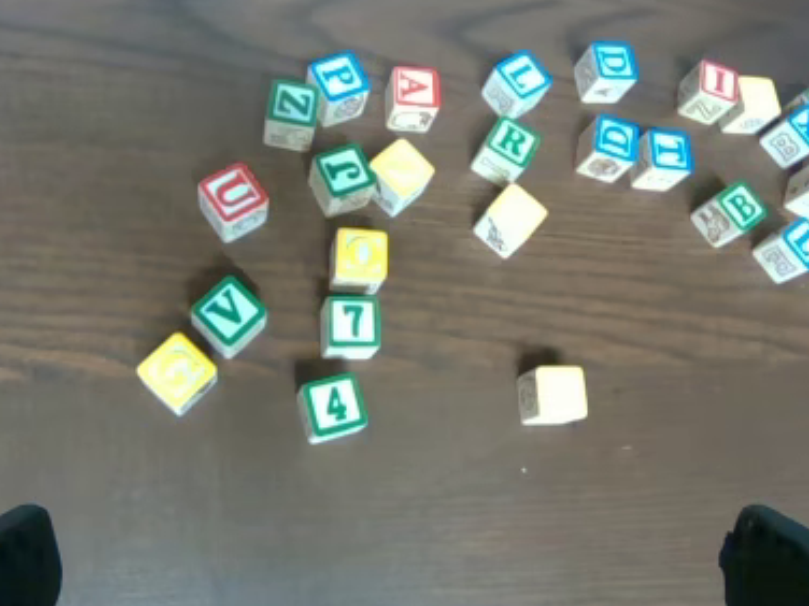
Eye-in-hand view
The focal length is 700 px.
> If this photo were mirrored horizontally, would the yellow block at column 360, row 243 appear to the left or right of the wooden block at column 177, row 372?
left
> Which of the wooden block at column 177, row 372 or the yellow block at column 360, row 243 could be slid right, as the camera sees it, without getting any closer to the other?
the yellow block
